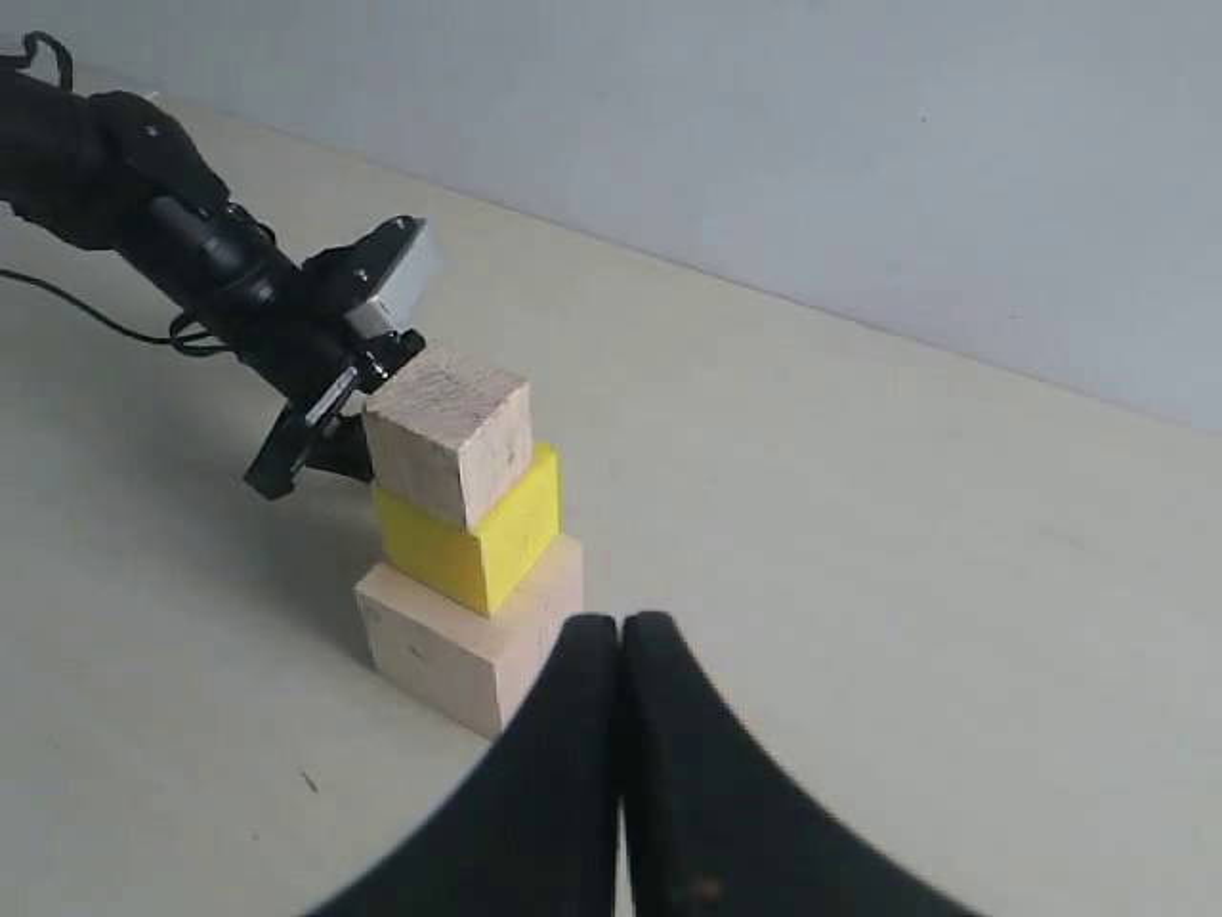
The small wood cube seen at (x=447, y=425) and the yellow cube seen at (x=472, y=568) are 3 inches apart.
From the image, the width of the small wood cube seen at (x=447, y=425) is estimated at 3 inches.
